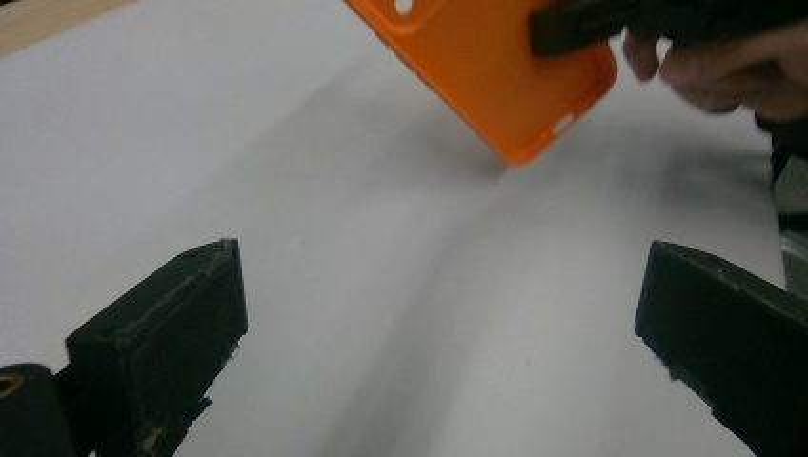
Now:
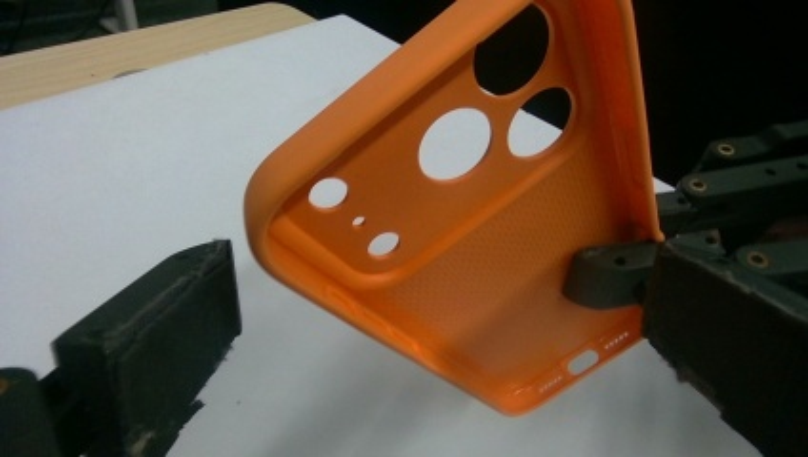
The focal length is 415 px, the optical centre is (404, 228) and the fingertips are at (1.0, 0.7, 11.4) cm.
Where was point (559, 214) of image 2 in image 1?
out of view
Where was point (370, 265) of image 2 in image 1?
[400, 18]
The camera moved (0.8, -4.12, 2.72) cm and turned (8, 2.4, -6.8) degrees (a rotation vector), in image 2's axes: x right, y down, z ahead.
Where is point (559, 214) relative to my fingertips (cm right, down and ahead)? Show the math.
In image 1: out of view, so can't triangulate
Estimated depth ≈ 9.5 cm
Right of the camera = (x - centre x) × depth / focal length = (559 - 404) × 9.5 / 415 = 3.5 cm
Down from the camera = (y - centre y) × depth / focal length = (214 - 228) × 9.5 / 415 = -0.3 cm
From the fingertips = (right, down, depth) - fingertips = (3.5, -0.3, 9.5) - (1.0, 0.7, 11.4) = (2.5, -1.0, -1.9) cm
Would closing now pinch that exact spot? maybe
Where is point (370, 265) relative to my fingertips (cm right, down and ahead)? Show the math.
In image 1: (400, 18)
Lens distortion: small
With the camera's turn undone = (400, 18) rotated by (-8, -2.4, 6.8) degrees = (404, 86)
Disparity in y = 86 - 265 = -179 px
Pixels from centre = 86 - 228 = -142 px
Depth = (focal length × move down - pixels from centre × move ahead) / disparity = (415 × (-4.12) - (-142) × 2.72) / (-179) = (-1709.8 - (-386.24)) / (-179) = -1323.56 / (-179) = 7.4 cm
Right of the camera = (x - centre x) × depth / focal length = (370 - 404) × 7.4 / 415 = -0.6 cm
Down from the camera = (y - centre y) × depth / focal length = (265 - 228) × 7.4 / 415 = 0.7 cm
From the fingertips = (right, down, depth) - fingertips = (-0.6, 0.7, 7.4) - (1.0, 0.7, 11.4) = (-1.6, 0.0, -4.0) cm
Would closing now pinch that exact spot? maybe
